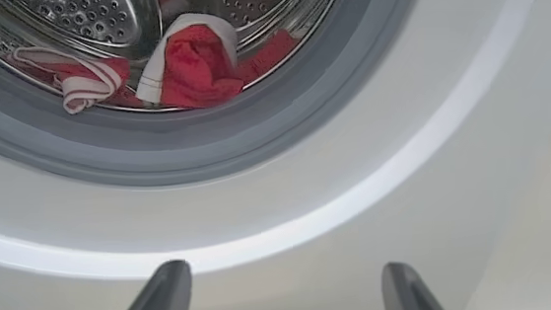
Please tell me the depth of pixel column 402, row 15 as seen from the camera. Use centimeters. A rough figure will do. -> ~28 cm.
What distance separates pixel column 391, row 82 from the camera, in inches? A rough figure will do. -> ~12 in.
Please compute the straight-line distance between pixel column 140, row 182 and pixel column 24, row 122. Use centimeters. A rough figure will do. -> ~8 cm.
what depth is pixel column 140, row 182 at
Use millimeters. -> ~317 mm.
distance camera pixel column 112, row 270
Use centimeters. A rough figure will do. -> ~34 cm.
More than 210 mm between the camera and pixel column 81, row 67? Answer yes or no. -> Yes.
